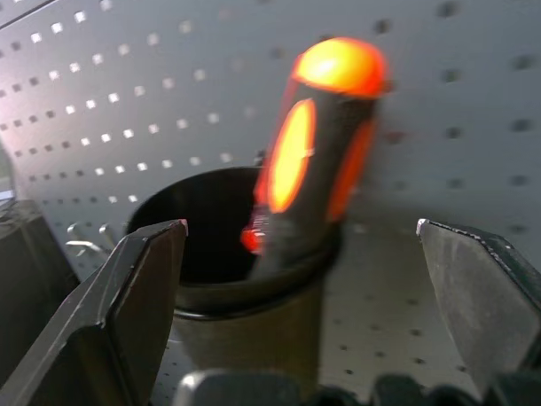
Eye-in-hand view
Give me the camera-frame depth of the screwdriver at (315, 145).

The depth is 10 cm.

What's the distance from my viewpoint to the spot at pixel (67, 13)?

The camera is 20 cm from the spot at pixel (67, 13).

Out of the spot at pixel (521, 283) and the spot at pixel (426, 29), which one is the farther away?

the spot at pixel (426, 29)

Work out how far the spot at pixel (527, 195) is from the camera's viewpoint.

I'd say 14 cm.

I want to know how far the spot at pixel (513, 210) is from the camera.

Roughly 15 cm.

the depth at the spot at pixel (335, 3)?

Its depth is about 14 cm.

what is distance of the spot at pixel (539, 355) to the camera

I'd estimate 6 cm.

